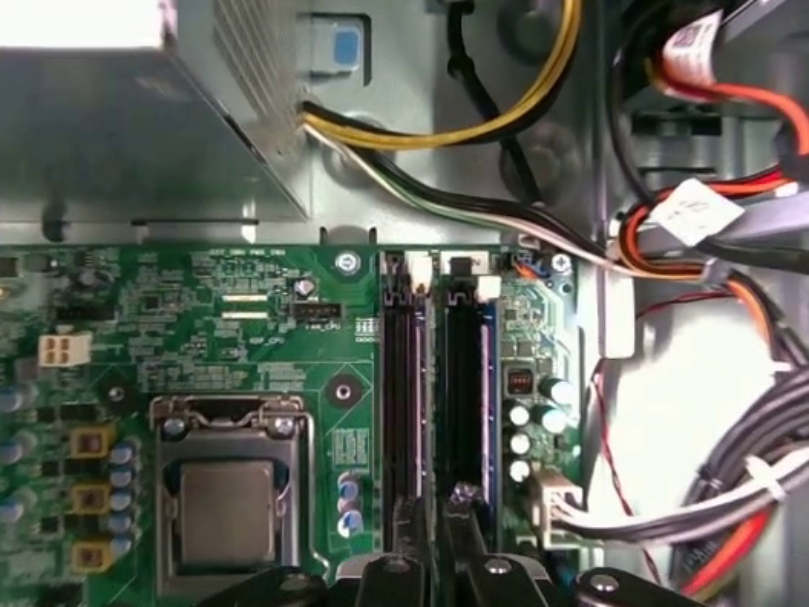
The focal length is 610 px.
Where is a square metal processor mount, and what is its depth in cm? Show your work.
Position in the image: (225, 497)
Opposite edges: (226, 462), (228, 567)
Size in the image = sqrt((228 - 226)**2 + (567 - 462)**2) = 105 px
Physical size ~ 3.4 cm
Depth = focal length * physical size / size in the image = 610 * 3.4 / 105 = 19.8 cm
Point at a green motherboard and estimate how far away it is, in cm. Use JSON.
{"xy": [147, 425], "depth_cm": 20.0}
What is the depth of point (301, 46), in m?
0.188
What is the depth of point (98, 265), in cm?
20.2
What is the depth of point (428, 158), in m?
0.218
